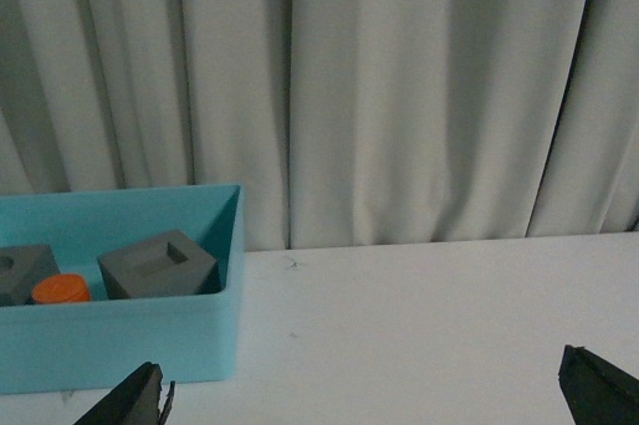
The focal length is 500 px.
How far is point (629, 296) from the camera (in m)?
0.555
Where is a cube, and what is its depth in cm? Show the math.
Position in the image: (164, 265)
Opposite edges: (101, 270), (214, 259)
Size in pixels = √((214 − 101)² + (270 − 259)²) = 114 px
Real size ≈ 11.0 cm
Distance = focal length × real size ÷ size in pixels = 500 × 11.0 ÷ 114 = 48.2 cm
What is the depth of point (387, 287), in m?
0.581
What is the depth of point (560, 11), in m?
0.503
